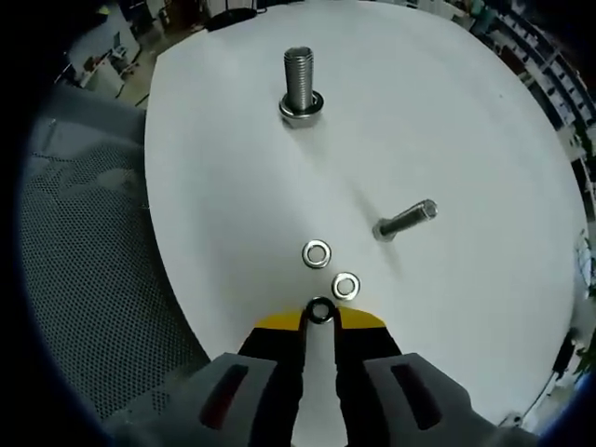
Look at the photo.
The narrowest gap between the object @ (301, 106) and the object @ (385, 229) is 9.2 cm.
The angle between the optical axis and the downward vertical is 13°.
